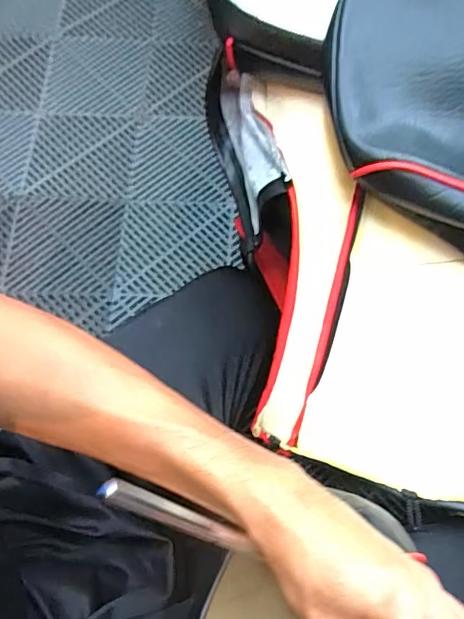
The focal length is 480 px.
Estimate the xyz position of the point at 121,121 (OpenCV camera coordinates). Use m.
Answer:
(-0.208, -0.358, 1.159)

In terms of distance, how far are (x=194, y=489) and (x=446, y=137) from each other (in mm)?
310

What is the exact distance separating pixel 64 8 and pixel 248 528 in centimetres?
133.8

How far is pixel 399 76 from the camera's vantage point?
0.370 m

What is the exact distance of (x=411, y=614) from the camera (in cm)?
20.4

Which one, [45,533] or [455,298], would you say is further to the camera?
[45,533]

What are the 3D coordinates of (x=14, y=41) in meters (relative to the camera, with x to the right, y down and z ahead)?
(-0.427, -0.523, 1.258)

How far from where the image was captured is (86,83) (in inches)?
48.25

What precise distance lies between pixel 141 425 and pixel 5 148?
1.038 m

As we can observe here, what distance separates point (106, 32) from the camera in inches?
50.59

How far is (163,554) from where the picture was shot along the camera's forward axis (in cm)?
45.4

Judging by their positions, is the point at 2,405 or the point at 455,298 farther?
the point at 455,298

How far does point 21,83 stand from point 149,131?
303mm

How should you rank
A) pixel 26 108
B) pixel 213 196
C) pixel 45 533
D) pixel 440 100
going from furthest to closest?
pixel 26 108 > pixel 213 196 > pixel 45 533 > pixel 440 100

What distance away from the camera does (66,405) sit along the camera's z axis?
0.290 metres

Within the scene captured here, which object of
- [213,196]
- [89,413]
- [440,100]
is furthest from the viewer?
[213,196]

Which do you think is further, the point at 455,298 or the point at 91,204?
the point at 91,204

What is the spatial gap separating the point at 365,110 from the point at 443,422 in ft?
0.848

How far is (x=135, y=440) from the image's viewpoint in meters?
0.280

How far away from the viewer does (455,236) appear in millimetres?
378

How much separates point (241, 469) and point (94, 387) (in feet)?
0.314

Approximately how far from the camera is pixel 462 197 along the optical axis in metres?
0.341

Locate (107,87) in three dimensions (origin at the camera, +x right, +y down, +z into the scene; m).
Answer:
(-0.238, -0.436, 1.209)
